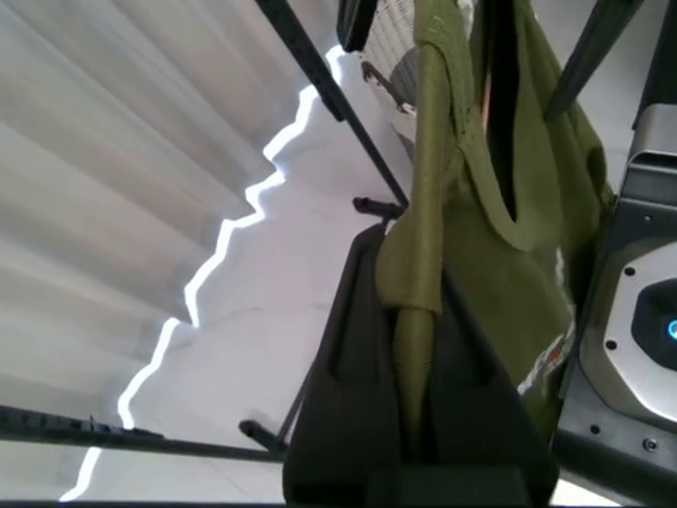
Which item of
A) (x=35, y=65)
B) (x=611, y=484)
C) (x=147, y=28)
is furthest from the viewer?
(x=147, y=28)

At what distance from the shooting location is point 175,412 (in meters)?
1.38

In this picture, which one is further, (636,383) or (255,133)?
(255,133)

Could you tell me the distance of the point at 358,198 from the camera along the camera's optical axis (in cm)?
141.3

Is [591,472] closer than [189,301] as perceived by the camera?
Yes

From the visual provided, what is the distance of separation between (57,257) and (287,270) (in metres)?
0.62

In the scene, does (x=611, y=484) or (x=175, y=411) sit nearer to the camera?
(x=611, y=484)

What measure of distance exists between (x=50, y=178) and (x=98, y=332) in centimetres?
46.5

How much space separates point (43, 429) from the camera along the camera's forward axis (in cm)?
62.0

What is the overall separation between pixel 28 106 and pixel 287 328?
0.83 m

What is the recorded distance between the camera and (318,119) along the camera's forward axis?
66.53 inches

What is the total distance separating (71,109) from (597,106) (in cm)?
135.5

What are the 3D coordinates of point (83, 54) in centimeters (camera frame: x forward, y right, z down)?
(111.5, -61.1, -48.0)

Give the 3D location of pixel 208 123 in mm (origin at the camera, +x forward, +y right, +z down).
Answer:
(1440, -404, -405)

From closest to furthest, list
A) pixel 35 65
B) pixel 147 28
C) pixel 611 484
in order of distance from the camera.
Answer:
pixel 611 484 → pixel 35 65 → pixel 147 28

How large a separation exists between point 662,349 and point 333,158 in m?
1.32

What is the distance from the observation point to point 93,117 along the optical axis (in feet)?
3.86

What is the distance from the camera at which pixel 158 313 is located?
1.48 meters

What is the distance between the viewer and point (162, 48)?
4.161ft

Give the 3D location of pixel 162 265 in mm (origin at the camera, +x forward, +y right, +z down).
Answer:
(1466, -553, 39)

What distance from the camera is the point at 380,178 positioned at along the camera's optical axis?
1441mm

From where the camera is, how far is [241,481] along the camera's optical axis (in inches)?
46.68

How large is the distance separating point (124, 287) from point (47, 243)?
25.4 cm
